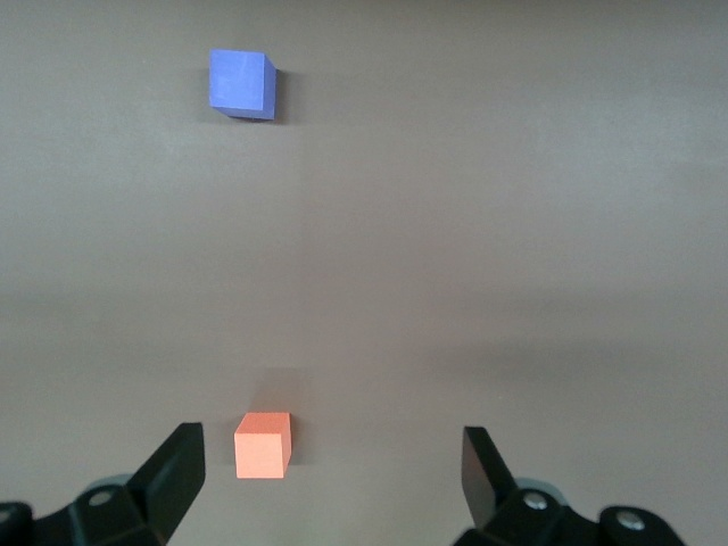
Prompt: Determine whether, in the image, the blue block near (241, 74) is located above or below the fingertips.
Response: above

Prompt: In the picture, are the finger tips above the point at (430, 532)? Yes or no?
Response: yes

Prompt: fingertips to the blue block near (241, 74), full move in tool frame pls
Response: 12.3 cm left; 24.1 cm up; 34.6 cm forward

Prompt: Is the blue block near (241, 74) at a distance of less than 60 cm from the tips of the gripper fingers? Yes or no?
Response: yes

